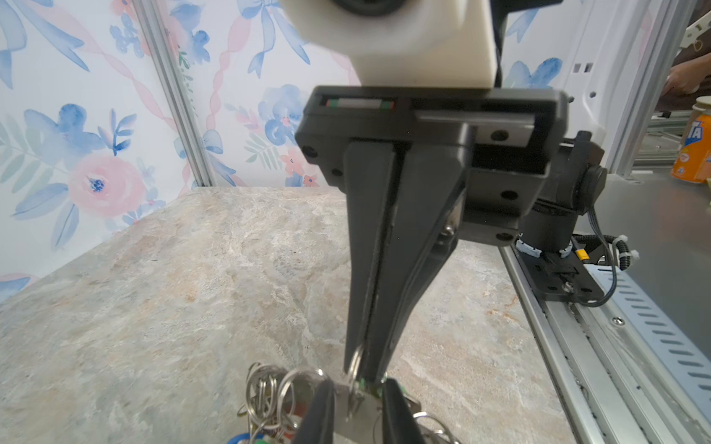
(1) Estimate the distance that separates point (218, 107) and point (560, 329). In centimetres, please. Use a full sentence.
Solution: Between point (218, 107) and point (560, 329), the distance is 81.4 centimetres.
(2) Is it more than 60 centimetres from the camera to point (186, 180)?
Solution: Yes.
(3) Next: point (218, 107) or point (265, 308), which is closer to the camera? Use a full sentence.
Solution: Weighing point (218, 107) against point (265, 308) for camera distance, the nearer is point (265, 308).
(4) Which one is more distant from the lens: point (560, 329) or point (523, 262)? Use a full sentence.
Solution: Ranking point (560, 329) and point (523, 262) by depth, the farther comes out as point (523, 262).
(5) how far between point (155, 396) and point (186, 180)
In centimetres, please. Use a full sentence.
Solution: The vector from point (155, 396) to point (186, 180) has a length of 62.8 centimetres.
(6) What depth would a depth sensor at the camera report for point (560, 354) (centimetres)? Use a full sentence.
Solution: Along the camera's viewing axis, point (560, 354) is 27.0 centimetres out.
(7) How far away does point (155, 396) sit from the point where this was shot (centimetres)? Use a full sentence.
Solution: Point (155, 396) appears at a camera distance of 26.4 centimetres.
